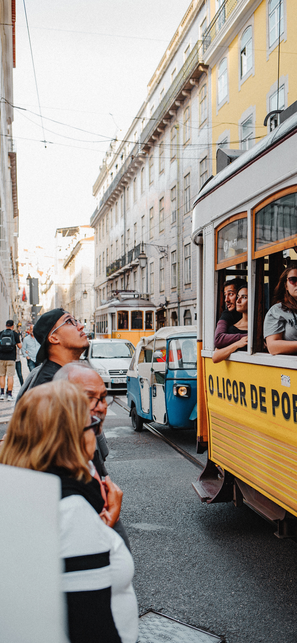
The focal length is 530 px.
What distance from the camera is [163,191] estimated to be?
109 ft

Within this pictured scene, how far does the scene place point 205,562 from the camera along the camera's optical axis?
12.9ft

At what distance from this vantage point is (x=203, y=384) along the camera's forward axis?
5.07m

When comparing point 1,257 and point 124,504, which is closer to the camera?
point 124,504

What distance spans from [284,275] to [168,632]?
7.30 ft

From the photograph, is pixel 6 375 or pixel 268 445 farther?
pixel 6 375

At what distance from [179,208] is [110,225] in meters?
22.7

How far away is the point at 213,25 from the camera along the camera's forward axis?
23531 mm

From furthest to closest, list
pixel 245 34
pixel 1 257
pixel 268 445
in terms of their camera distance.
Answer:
pixel 1 257 → pixel 245 34 → pixel 268 445

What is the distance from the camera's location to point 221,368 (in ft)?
14.3

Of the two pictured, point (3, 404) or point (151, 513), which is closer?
point (151, 513)

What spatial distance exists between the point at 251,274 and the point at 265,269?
0.52 m

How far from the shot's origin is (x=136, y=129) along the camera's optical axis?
4162 centimetres

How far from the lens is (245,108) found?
21000 millimetres

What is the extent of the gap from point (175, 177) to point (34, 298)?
17.7m

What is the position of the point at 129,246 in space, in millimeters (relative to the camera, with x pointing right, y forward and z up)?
(-1566, 43031, 6049)

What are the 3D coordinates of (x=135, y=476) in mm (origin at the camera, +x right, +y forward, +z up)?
(-153, 6449, -1869)

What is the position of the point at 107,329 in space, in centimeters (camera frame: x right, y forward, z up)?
(-202, 2639, -38)

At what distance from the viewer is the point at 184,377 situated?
784 cm

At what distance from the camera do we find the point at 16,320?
71.5 meters

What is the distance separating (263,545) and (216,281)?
2.17 m

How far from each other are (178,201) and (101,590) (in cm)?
2943

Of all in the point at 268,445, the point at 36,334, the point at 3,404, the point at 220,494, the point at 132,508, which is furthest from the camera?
the point at 3,404
